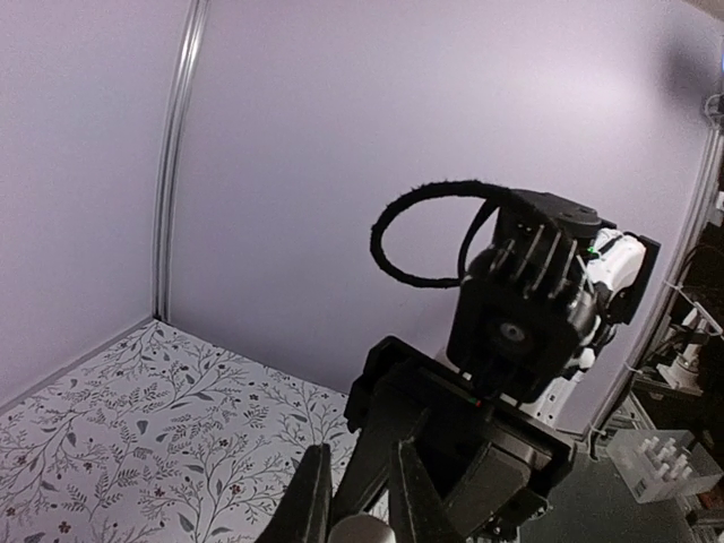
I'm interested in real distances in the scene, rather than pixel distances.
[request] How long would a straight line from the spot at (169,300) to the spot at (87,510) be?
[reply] 569 millimeters.
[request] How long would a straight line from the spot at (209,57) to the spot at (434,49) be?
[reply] 448 millimeters.
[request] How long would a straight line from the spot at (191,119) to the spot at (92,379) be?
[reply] 547 millimeters.
